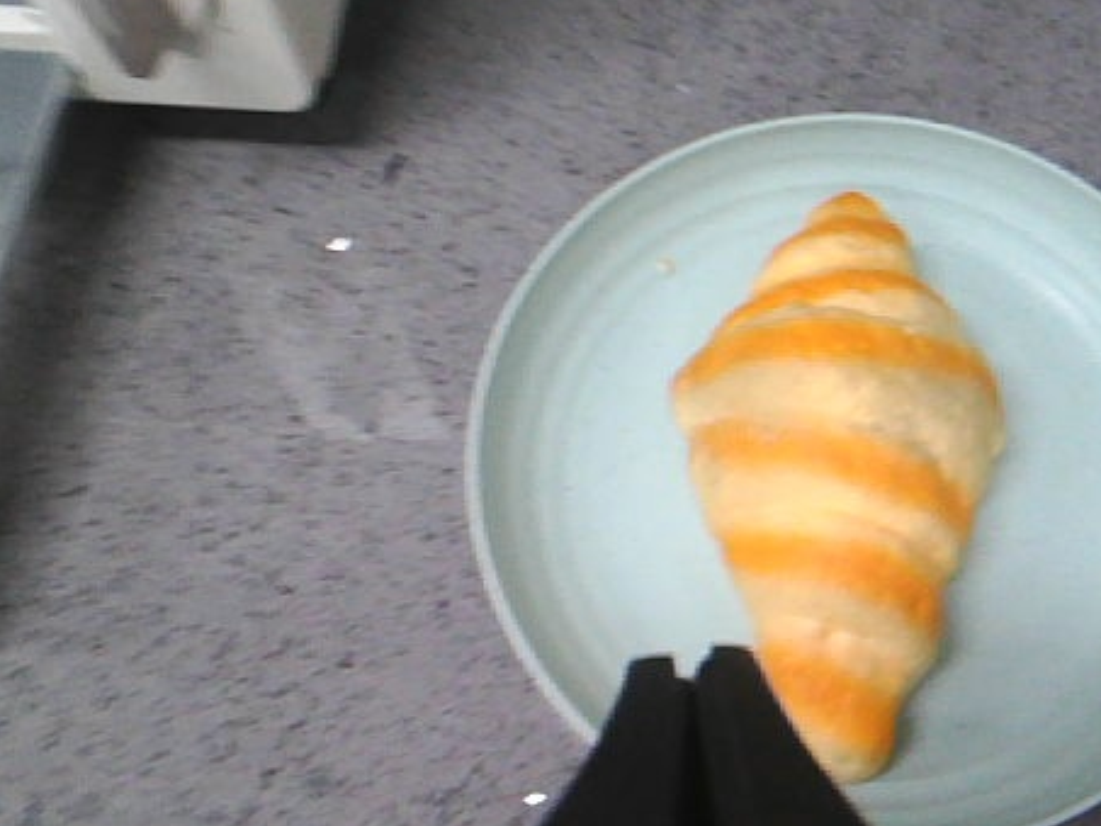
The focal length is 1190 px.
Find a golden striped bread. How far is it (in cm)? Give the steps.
Location: (837, 409)
Endpoints: (778, 249), (930, 667)
Span in the image = √((930 - 778)² + (667 - 249)²) = 445 px
Real span ≈ 11.5 cm
Distance = focal length × real span / span in the image = 1190 × 11.5 / 445 = 30.8 cm
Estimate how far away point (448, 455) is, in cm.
32.6
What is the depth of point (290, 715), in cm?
29.7
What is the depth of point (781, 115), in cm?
37.7
